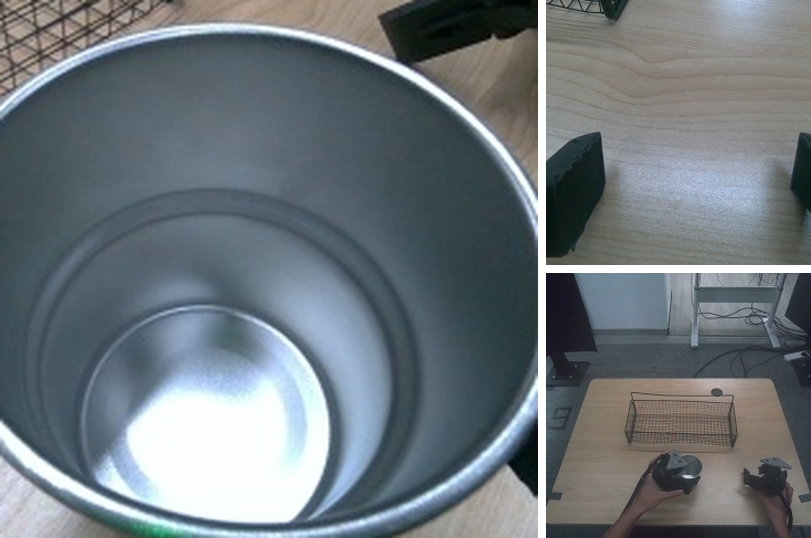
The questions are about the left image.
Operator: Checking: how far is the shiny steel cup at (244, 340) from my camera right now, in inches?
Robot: 5.4 in
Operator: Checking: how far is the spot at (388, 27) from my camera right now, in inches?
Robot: 9.4 in
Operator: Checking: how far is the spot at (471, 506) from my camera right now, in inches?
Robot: 6.3 in
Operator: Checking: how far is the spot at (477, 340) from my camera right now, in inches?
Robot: 3.5 in
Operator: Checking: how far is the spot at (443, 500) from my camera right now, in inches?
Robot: 2.3 in
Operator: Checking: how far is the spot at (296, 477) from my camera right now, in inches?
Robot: 4.7 in
